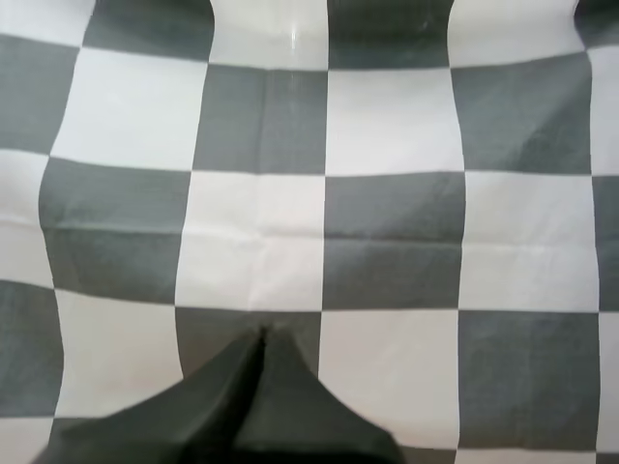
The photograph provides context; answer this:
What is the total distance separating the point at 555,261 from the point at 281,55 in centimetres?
41.5

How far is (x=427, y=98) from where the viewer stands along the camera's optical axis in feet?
1.451

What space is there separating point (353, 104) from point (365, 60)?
0.064m

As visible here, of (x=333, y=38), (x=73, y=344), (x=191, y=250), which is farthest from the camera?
(x=333, y=38)

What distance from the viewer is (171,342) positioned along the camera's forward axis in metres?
0.412

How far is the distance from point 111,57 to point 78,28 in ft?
0.185

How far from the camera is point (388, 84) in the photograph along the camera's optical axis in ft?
1.475

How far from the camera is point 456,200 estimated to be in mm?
418

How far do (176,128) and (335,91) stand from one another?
19.6cm

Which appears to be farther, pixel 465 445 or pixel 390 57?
pixel 390 57

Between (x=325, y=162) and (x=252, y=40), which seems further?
(x=252, y=40)

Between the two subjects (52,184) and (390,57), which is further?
(390,57)

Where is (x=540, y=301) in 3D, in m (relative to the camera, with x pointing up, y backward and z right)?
(-0.074, -0.419, 0.258)

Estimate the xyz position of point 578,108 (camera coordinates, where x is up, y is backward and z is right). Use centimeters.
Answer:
(15.0, -43.8, 31.5)

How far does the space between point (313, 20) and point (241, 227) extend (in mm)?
302

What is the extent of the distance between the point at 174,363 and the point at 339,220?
0.245 meters

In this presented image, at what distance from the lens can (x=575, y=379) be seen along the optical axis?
41.5 centimetres

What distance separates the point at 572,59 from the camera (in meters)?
0.448

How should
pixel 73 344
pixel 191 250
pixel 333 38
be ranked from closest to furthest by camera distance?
pixel 191 250 → pixel 73 344 → pixel 333 38

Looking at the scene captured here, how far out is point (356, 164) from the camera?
42.6cm

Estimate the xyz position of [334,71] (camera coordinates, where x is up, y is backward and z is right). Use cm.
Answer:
(20.4, -46.2, 2.8)

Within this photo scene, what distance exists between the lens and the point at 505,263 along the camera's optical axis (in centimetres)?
42.0

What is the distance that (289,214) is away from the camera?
417 mm
